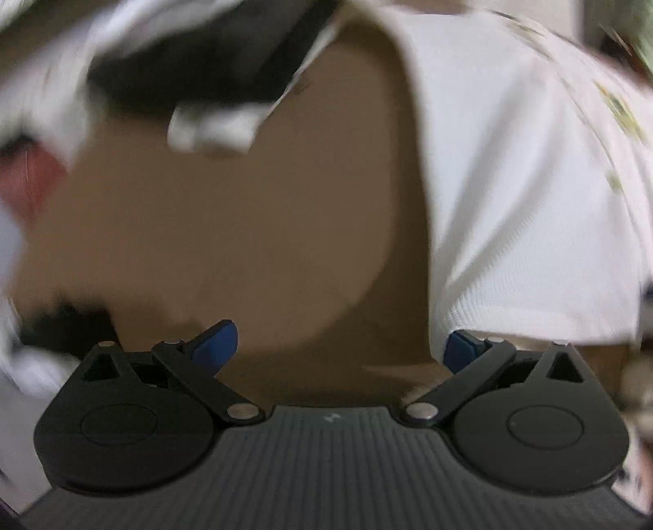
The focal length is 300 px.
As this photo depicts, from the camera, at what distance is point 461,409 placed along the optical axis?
62 millimetres

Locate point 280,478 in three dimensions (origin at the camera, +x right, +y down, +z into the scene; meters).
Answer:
(-0.009, 0.037, 0.045)

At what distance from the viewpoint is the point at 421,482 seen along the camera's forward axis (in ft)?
0.142

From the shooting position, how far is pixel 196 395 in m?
0.069

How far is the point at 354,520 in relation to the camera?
0.036 meters

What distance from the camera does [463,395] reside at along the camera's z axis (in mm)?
69

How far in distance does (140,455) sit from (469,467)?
0.065m

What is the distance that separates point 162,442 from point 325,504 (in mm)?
35

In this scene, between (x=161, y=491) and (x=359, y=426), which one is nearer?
(x=161, y=491)

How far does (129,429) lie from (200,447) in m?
0.018

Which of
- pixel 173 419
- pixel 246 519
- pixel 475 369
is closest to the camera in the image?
pixel 246 519

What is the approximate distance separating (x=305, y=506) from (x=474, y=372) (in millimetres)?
62

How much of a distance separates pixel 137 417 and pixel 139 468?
0.63 inches

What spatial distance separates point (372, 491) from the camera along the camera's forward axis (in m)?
0.042

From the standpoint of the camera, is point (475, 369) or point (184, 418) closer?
point (184, 418)

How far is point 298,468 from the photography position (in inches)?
1.88

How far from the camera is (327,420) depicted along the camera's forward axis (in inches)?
2.42

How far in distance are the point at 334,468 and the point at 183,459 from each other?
2.9cm

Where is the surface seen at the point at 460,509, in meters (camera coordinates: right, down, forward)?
(0.021, 0.040, 0.036)

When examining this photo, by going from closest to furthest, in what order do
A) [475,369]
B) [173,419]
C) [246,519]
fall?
[246,519] < [173,419] < [475,369]

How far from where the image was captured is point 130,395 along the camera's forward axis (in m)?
0.061

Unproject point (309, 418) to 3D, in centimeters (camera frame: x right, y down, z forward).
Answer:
(-0.5, 3.3, 6.3)

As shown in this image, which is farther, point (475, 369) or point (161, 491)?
point (475, 369)
